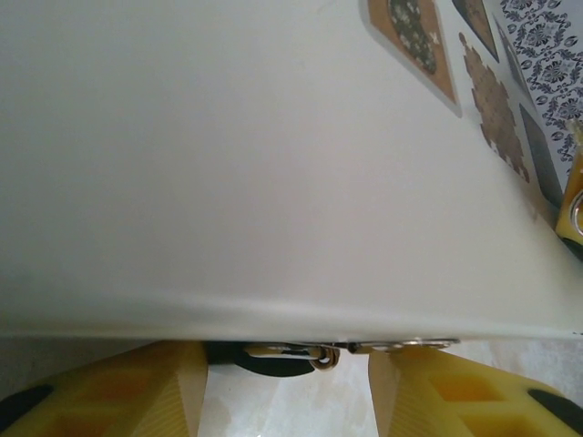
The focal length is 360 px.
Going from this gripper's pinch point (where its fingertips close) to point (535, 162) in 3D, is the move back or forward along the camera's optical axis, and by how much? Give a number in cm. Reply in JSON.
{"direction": "forward", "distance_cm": 2.9}

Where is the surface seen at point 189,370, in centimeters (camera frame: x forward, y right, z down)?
(7.8, -2.1, 3.3)

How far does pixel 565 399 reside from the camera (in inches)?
2.43

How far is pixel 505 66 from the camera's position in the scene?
133 mm

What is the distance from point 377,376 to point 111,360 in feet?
0.20

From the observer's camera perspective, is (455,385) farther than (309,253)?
Yes

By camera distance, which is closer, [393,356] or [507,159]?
[393,356]

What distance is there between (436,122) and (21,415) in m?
0.09

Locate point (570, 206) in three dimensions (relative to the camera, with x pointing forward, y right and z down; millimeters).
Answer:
(97, 78, -4)

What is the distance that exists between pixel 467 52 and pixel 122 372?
120 millimetres

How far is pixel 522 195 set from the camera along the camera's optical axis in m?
0.10

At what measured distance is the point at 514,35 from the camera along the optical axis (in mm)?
540

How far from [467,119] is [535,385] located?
5.8 cm

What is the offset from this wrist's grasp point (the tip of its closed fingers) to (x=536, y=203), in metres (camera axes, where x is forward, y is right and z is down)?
(0.012, 0.074, -0.040)

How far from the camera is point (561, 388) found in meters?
0.34

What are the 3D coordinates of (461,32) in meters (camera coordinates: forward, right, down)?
(0.103, 0.051, -0.055)

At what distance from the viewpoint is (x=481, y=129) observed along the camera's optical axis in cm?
9.0

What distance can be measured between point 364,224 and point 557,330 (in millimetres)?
72

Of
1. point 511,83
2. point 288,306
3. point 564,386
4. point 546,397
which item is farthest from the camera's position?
point 564,386

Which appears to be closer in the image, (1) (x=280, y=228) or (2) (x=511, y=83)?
(1) (x=280, y=228)

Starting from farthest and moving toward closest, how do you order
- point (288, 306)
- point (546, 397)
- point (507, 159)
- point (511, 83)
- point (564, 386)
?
1. point (564, 386)
2. point (511, 83)
3. point (507, 159)
4. point (546, 397)
5. point (288, 306)

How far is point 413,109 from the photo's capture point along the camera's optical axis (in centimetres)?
6.4

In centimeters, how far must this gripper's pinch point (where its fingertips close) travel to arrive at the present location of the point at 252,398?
3.8

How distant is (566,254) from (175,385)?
121mm

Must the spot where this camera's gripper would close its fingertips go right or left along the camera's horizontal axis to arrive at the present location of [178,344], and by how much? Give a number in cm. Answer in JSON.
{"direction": "left", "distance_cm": 2.5}

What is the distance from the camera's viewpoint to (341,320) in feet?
0.13

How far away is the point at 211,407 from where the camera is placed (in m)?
0.11
